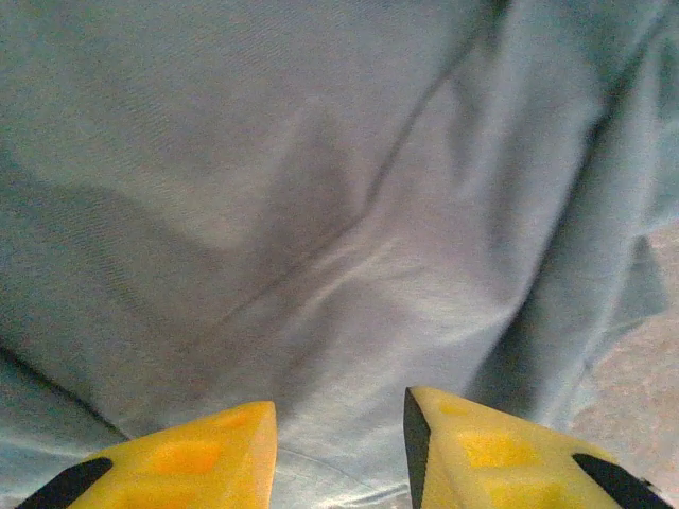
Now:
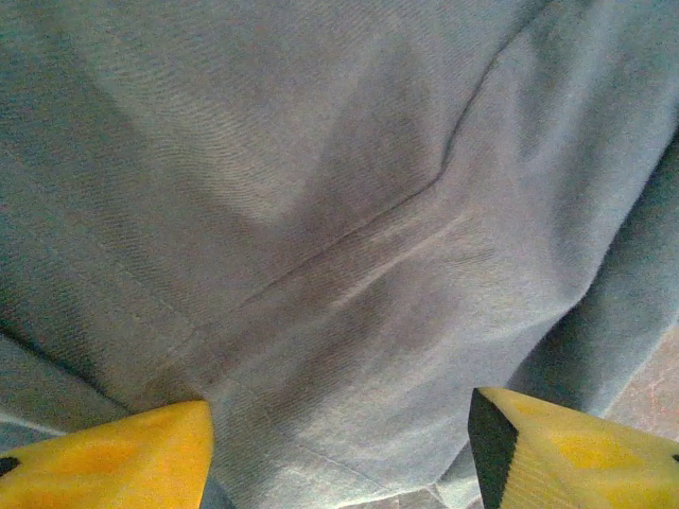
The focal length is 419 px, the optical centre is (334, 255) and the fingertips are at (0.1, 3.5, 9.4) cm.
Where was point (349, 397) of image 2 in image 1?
[317, 403]
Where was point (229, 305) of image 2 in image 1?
[203, 329]
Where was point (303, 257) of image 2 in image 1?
[260, 284]
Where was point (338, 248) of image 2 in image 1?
[289, 276]
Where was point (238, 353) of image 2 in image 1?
[214, 371]
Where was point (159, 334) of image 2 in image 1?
[146, 357]
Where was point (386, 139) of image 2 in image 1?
[319, 185]
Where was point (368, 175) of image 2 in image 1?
[309, 218]
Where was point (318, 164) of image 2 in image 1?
[262, 211]
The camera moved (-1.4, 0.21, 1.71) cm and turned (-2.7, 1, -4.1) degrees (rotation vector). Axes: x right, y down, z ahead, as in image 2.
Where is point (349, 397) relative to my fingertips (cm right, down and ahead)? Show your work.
Match in image 1: (317, 403)
Lens distortion: small
Without the rotation = (317, 403) rotated by (2.7, -1, 4.1) degrees = (300, 379)
Shift in x = 300 - 349 = -49 px
Pixels from centre = 300 - 334 = -34 px
Depth = (focal length * move right - pixels from centre * move ahead) / shift = (419 * (-1.4) - (-34) * 1.71) / (-49) = (-586.6 - (-58.14)) / (-49) = -528.46 / (-49) = 10.8 cm
Right of the camera = (x - centre x) * depth / focal length = (349 - 334) * 10.8 / 419 = 0.4 cm
Down from the camera = (y - centre y) * depth / focal length = (397 - 255) * 10.8 / 419 = 3.7 cm
From the fingertips = (right, down, depth) - fingertips = (0.4, 3.7, 10.8) - (0.1, 3.5, 9.4) = (0.3, 0.2, 1.4) cm
Between the fingers? maybe
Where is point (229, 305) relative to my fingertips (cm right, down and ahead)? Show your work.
Match in image 1: (203, 329)
Lens distortion: small
Without the rotation = (203, 329) rotated by (2.7, -1, 4.1) degrees = (192, 299)
Shift in x = 192 - 229 = -37 px
Pixels from centre = 192 - 334 = -142 px
Depth = (focal length * move right - pixels from centre * move ahead) / shift = (419 * (-1.4) - (-142) * 1.71) / (-37) = (-586.6 - (-242.82)) / (-37) = -343.78 / (-37) = 9.3 cm
Right of the camera = (x - centre x) * depth / focal length = (229 - 334) * 9.3 / 419 = -2.3 cm
Down from the camera = (y - centre y) * depth / focal length = (305 - 255) * 9.3 / 419 = 1.1 cm
From the fingertips = (right, down, depth) - fingertips = (-2.3, 1.1, 9.3) - (0.1, 3.5, 9.4) = (-2.4, -2.4, -0.1) cm
Between the fingers? no
